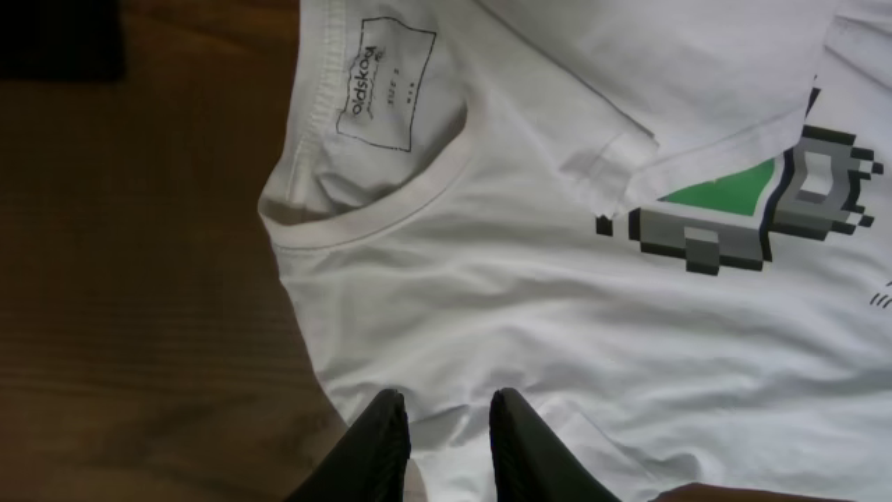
the T-shirt @ x=679, y=321 camera distance ... 248 mm
the T-shirt @ x=679, y=321 offset from gripper (L/R) ... Right by 128 mm
